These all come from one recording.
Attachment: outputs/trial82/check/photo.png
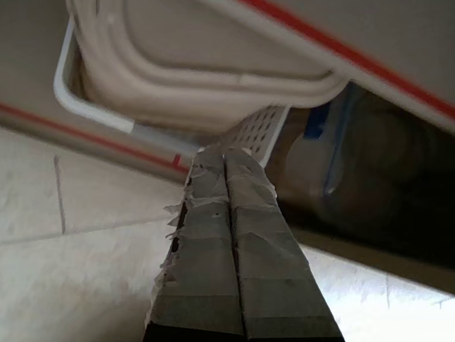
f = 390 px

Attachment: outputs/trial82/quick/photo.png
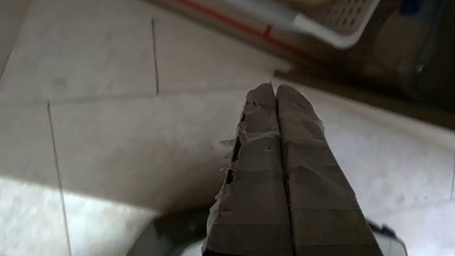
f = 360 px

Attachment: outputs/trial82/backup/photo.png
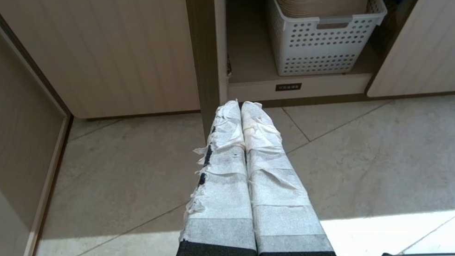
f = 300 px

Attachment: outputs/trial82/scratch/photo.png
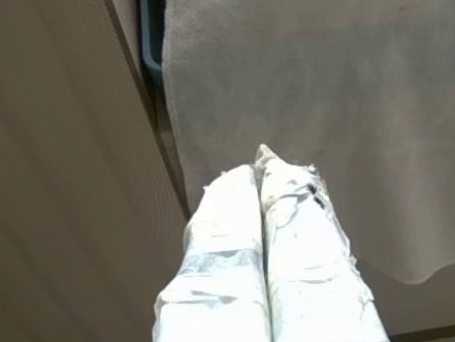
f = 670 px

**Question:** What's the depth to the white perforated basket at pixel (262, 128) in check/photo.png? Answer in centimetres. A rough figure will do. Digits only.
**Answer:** 51

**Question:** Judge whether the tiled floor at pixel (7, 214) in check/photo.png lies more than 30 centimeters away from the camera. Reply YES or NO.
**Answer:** YES

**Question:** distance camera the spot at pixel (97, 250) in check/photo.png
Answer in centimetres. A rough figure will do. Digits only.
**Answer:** 65

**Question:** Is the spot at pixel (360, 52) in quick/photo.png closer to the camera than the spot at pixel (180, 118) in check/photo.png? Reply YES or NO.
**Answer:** NO

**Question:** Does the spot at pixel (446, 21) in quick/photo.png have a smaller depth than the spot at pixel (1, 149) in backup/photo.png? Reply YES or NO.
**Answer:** YES

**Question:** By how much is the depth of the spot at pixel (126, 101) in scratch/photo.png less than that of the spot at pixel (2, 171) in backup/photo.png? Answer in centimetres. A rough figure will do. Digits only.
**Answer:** 24

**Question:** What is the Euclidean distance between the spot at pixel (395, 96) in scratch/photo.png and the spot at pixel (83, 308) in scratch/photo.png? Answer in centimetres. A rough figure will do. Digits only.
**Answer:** 30

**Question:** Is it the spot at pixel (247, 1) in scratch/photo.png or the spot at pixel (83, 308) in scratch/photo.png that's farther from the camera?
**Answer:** spot at pixel (83, 308) in scratch/photo.png

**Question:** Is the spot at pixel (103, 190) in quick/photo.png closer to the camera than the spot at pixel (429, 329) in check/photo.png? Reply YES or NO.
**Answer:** YES

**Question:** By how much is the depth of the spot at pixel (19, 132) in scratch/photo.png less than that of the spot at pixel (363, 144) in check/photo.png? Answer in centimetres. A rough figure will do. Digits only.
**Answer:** 16

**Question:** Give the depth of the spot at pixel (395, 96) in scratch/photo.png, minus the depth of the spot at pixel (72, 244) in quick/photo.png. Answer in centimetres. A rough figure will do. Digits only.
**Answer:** -30

